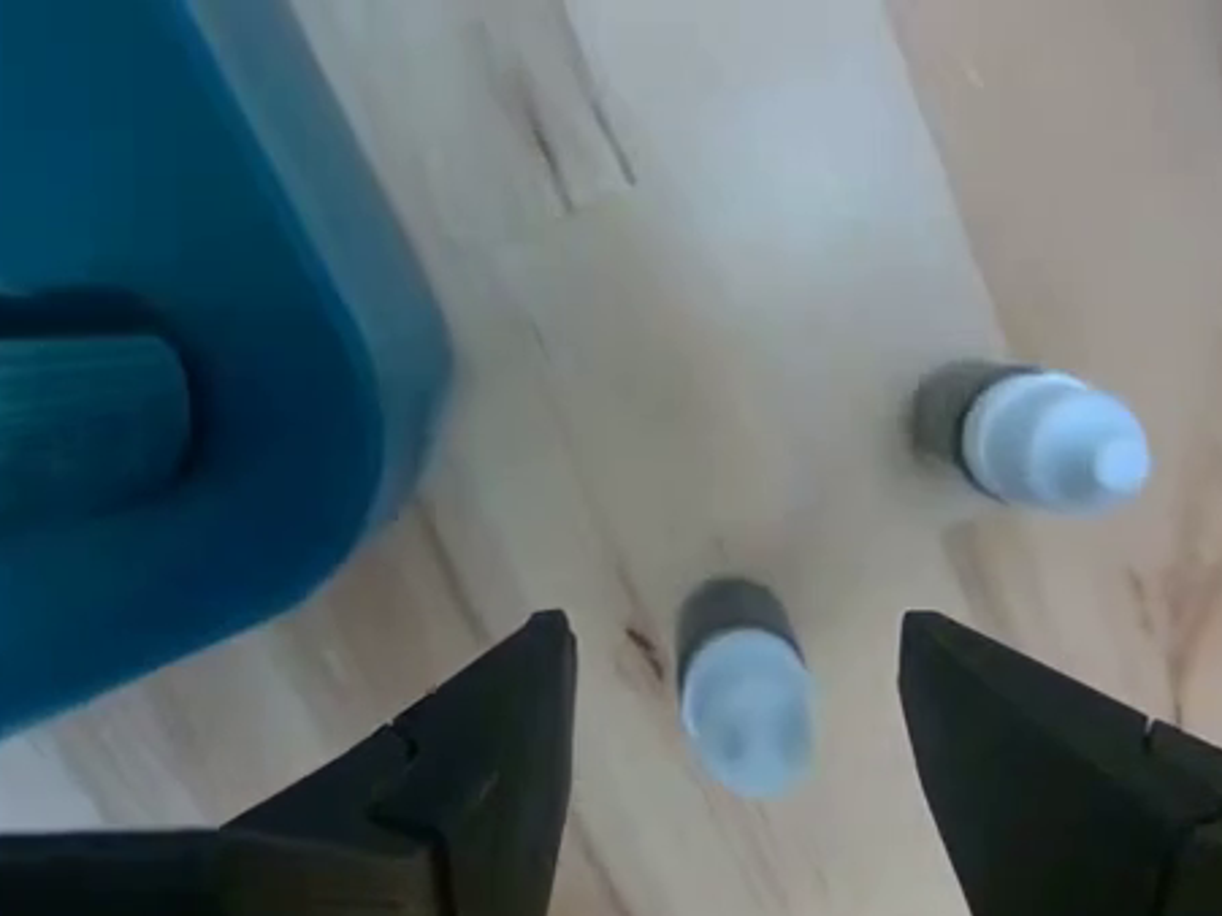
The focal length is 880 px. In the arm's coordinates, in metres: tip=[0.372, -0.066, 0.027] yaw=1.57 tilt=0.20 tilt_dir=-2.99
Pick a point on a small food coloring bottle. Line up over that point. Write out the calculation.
Small food coloring bottle: pixel (741, 687)
Where the gripper would land: (737, 626)
Gap right in the image ≈ 0.000 m
Gap up in the image ≈ -0.005 m
Image right, in the arm's axes = (cos(yaw), sin(yaw)) = (cos(1.57), sin(1.57)) = (0.001, 1.000)
Image up, in the arm's axes = (-sin(yaw), cos(yaw)) = (-1.000, 0.001)
Move = gap right × image right + gap up × image up = 0.000 × (0.001, 1.000) + (-0.005) × (-1.000, 0.001) = (0.005, 0.000) m
Target = tip + move = (0.372, -0.066) + (0.005, 0.000) = (0.377, -0.066) m
Distance to move = √(0.005² + 0.000²) = 0.005 m
Already lined up (within 0.02 m)? 0.005 < 0.02, so yes
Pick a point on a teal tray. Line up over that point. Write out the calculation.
Teal tray: pixel (58, 220)
Where the gripper would land: (737, 626)
Gap right in the image ≈ -0.104 m
Gap up in the image ≈ 0.056 m
Image right, in the arm's axes = (cos(yaw), sin(yaw)) = (cos(1.57), sin(1.57)) = (0.001, 1.000)
Image up, in the arm's axes = (-sin(yaw), cos(yaw)) = (-1.000, 0.001)
Move = gap right × image right + gap up × image up = -0.104 × (0.001, 1.000) + 0.056 × (-1.000, 0.001) = (-0.056, -0.104) m
Target = tip + move = (0.372, -0.066) + (-0.056, -0.104) = (0.316, -0.170) m
Distance to move = √((-0.056)² + (-0.104)²) = 0.118 m
Already lined up (within 0.02 m)? 0.118 ≥ 0.02, so no
